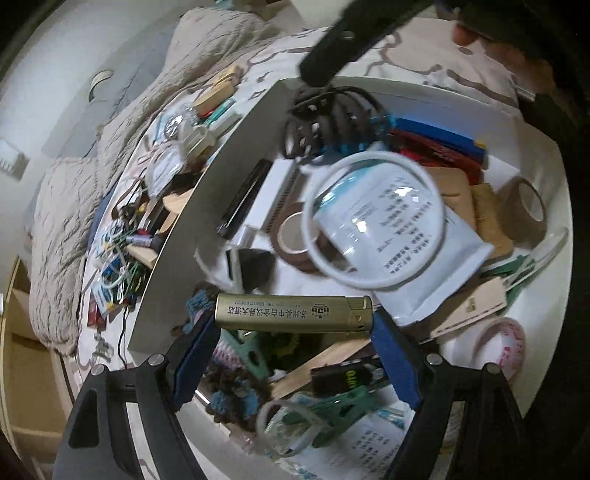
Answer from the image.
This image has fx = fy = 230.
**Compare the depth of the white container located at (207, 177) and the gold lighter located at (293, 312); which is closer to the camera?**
the gold lighter

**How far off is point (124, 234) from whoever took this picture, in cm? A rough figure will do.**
Looks like 29 centimeters.

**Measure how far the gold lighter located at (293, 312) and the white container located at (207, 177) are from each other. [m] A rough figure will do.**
The distance is about 0.14 meters.

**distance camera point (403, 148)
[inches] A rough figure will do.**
I'd say 6 inches.

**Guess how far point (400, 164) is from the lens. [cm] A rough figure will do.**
I'd say 12 centimeters.

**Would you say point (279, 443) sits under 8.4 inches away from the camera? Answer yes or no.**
Yes

